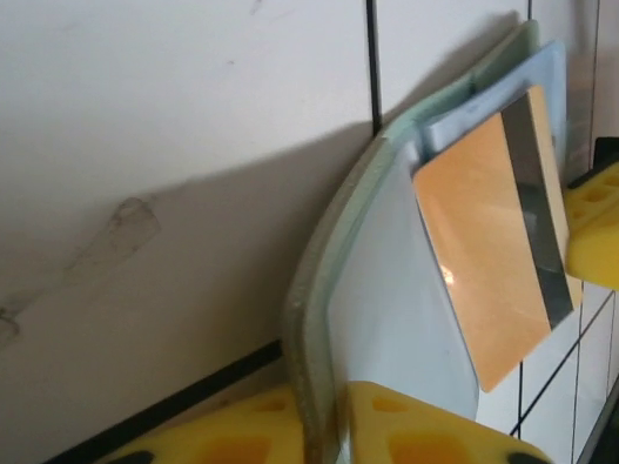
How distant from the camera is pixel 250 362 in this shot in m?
0.089

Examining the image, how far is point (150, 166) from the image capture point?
7.1 cm

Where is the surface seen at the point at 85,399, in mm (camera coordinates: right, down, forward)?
(-32, 24, 67)

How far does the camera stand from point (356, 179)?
0.100 m

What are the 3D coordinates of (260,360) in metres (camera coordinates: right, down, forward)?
(-0.010, 0.025, 0.091)

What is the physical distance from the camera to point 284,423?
0.072 meters

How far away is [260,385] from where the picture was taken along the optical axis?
0.092 metres

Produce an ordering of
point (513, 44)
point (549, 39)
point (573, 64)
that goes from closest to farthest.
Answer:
point (513, 44)
point (549, 39)
point (573, 64)

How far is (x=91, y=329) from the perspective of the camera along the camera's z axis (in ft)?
0.219

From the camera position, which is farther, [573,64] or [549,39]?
[573,64]

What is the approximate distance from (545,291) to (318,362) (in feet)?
0.356

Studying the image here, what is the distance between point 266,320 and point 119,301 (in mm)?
30

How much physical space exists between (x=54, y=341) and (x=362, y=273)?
0.193 feet

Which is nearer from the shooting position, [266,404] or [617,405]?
[266,404]

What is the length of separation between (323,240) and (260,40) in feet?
0.126

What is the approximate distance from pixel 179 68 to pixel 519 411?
212 millimetres

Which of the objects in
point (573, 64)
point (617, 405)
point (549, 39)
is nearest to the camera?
point (549, 39)

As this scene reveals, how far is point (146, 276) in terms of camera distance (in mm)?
72

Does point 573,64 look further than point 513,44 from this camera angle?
Yes

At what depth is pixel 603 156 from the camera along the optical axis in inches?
8.55

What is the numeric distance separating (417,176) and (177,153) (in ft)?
0.209

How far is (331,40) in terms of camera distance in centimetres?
9.6

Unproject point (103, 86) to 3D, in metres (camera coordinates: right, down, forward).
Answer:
(-0.028, -0.020, 0.064)
